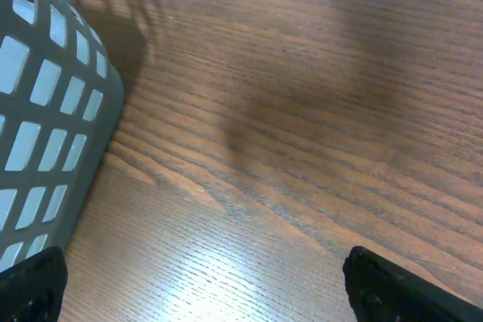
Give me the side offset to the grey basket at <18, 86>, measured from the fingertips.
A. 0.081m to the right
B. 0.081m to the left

B

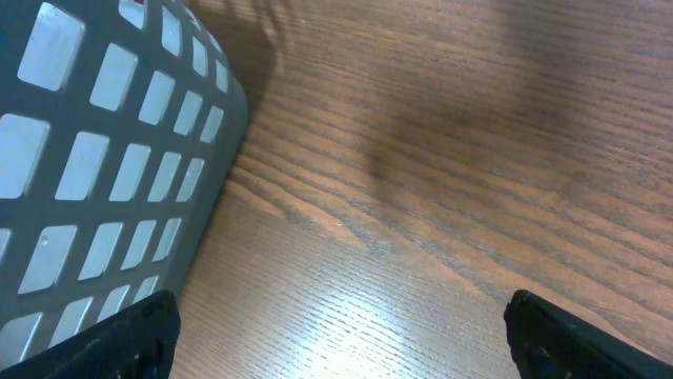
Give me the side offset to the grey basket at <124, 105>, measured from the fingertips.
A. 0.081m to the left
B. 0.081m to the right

A

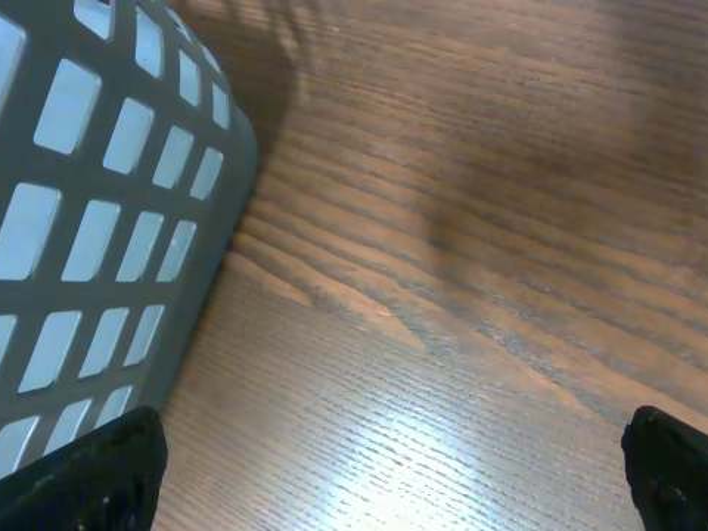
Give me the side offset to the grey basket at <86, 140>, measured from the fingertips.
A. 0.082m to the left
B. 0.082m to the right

A

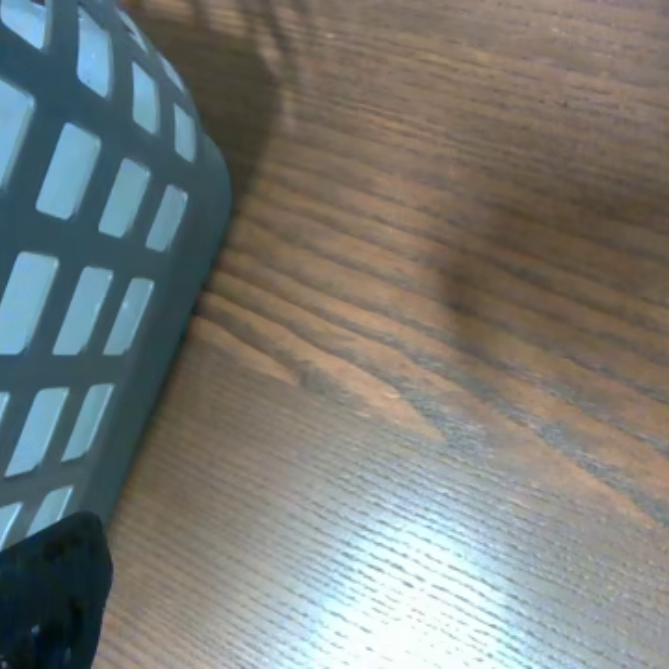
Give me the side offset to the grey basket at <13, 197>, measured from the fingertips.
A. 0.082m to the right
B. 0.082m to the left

B

